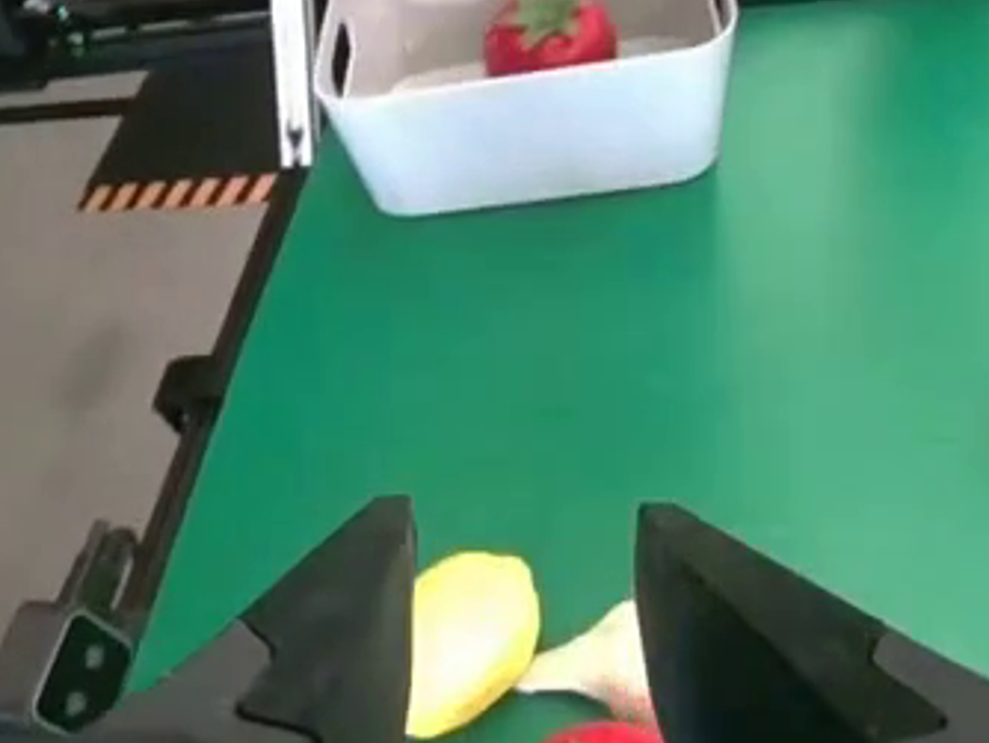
> As seen in the frame, on which horizontal side of the fingertips is the round red toy fruit near (552, 31)?
A: left B: right
B: right
> Which vertical direction, in this photo, should the gripper move to close the distance between itself and the round red toy fruit near (552, 31)?
A: down B: up
B: up
